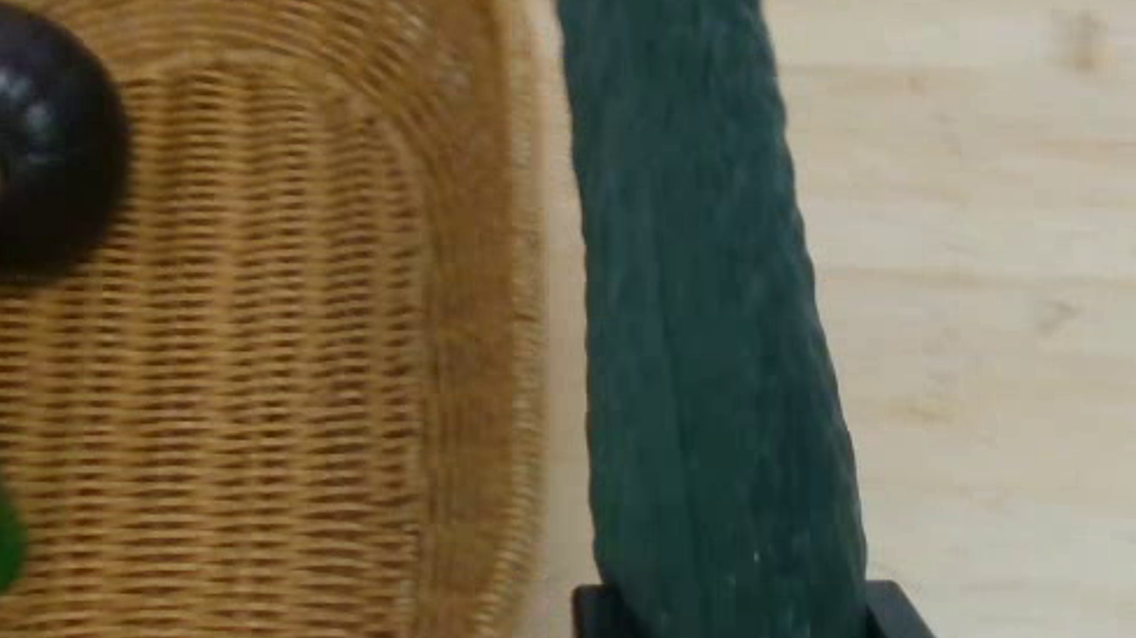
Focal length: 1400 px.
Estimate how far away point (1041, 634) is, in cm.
37.0
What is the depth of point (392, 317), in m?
0.436
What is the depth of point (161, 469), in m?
0.431
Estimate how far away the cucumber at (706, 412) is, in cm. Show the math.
True size: about 3.4 cm
Endpoints: (590, 425), (840, 398)
Size in pixels = sqrt((840 - 590)^2 + (425 - 398)^2) = 251 px
Distance from the camera = focal length * true size / size in pixels = 1400 * 3.4 / 251 = 19.0 cm
